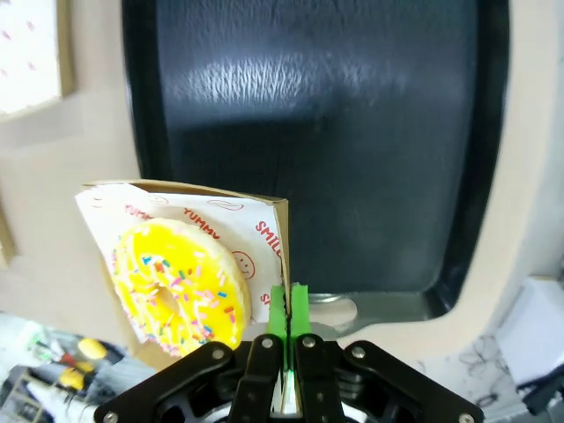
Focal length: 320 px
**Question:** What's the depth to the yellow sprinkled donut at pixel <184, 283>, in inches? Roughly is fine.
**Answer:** 6in

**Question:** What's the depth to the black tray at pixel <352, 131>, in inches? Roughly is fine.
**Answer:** 9in

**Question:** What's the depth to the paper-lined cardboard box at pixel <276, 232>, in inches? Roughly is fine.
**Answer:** 6in

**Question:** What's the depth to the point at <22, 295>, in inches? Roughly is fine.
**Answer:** 15in

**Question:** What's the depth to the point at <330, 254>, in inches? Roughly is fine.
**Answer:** 11in

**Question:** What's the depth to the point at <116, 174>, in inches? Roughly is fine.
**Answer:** 10in

